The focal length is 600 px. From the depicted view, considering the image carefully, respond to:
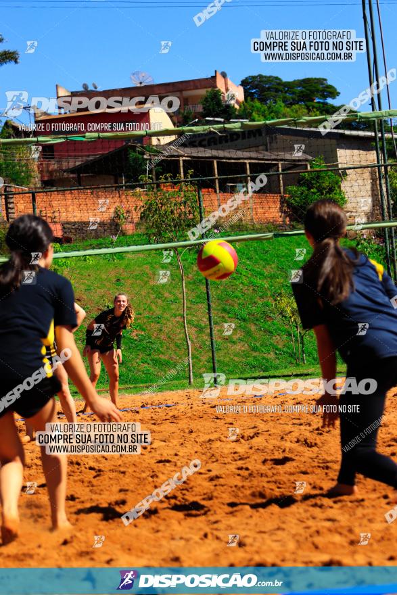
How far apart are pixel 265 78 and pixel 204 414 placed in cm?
7291

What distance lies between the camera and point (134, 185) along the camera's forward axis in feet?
32.9

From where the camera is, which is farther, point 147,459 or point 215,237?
point 215,237

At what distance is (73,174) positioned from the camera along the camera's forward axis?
36250mm

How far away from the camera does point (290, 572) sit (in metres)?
2.93

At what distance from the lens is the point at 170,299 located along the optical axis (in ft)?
57.5

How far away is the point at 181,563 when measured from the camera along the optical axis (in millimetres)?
3072

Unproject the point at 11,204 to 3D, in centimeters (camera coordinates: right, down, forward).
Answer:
(-473, -235, 1522)

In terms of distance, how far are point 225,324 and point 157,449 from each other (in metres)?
10.9

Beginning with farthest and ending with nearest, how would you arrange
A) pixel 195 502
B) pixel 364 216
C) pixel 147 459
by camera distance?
1. pixel 364 216
2. pixel 147 459
3. pixel 195 502

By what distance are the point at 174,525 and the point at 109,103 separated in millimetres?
52816

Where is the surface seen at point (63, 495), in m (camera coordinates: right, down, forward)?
(-0.81, 1.19, 3.63)

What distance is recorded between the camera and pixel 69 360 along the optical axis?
356 cm

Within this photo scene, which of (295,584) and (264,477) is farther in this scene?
(264,477)

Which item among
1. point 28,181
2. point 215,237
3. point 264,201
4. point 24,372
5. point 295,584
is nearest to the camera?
point 295,584

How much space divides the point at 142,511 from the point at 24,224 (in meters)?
2.06

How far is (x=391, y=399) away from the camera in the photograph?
788cm

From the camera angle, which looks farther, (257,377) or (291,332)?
(291,332)

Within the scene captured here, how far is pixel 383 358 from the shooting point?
12.1ft

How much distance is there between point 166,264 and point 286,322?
17.2 feet

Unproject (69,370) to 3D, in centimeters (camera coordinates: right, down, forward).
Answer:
(-77, 44, 360)

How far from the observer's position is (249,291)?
1911 centimetres

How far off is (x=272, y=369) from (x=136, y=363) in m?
3.33
